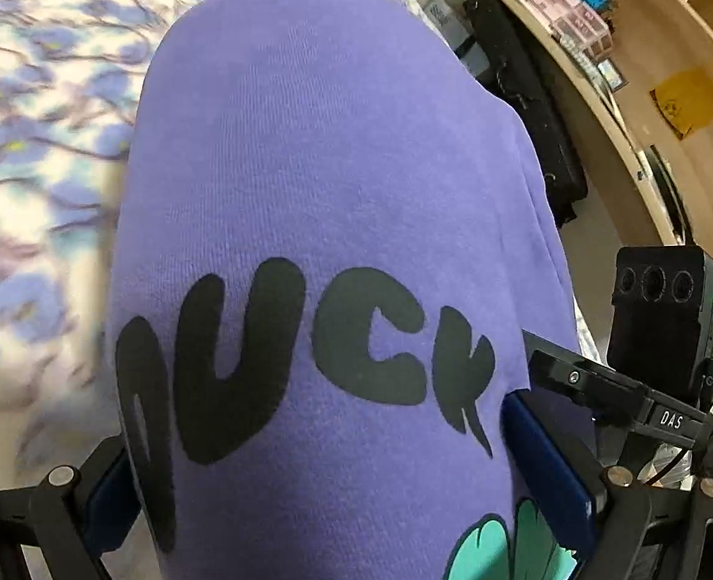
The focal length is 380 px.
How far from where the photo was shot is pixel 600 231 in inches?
42.22

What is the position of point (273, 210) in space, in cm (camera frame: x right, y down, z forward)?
(-1.9, -1.8, 8.4)

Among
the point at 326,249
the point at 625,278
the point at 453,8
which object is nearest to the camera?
the point at 326,249

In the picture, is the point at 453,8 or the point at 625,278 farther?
the point at 453,8

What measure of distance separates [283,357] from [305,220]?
0.100 ft

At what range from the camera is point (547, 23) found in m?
0.873

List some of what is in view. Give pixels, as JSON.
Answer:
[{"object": "soft purple fleece sweatshirt", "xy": [326, 214]}]

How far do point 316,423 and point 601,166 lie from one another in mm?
1246

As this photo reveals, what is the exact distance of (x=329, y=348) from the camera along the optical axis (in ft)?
0.254

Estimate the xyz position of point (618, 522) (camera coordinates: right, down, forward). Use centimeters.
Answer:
(5.4, 4.7, 5.2)

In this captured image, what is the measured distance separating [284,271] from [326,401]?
0.028m

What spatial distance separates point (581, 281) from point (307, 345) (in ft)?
4.398

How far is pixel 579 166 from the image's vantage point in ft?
3.228

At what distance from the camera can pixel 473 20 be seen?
95.9 centimetres

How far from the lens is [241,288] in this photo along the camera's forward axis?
7.8 centimetres

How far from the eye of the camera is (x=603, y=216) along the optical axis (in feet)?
3.441

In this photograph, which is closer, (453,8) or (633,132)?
(633,132)

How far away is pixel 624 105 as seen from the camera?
838 mm
